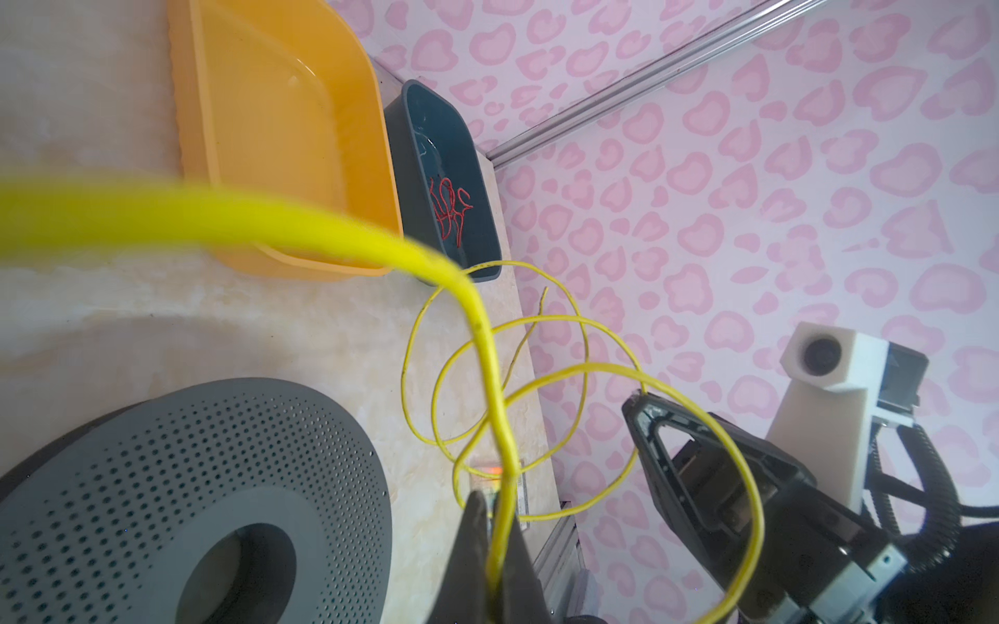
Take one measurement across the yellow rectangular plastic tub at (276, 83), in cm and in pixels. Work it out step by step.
True size: about 17.7 cm
Edges: (178, 126), (382, 110)
Apparent size = sqrt((382 - 178)^2 + (126 - 110)^2) = 205 px
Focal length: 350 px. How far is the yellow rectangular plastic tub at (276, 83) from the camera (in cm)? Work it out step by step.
Depth = focal length * true size / apparent size = 350 * 17.7 / 205 = 30.2 cm
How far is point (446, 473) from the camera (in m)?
0.423
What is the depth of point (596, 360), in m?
0.729
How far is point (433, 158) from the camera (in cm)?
54.8
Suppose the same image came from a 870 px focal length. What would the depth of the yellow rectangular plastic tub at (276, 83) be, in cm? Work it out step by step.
Depth = focal length * true size / apparent size = 870 * 17.7 / 205 = 75.1 cm
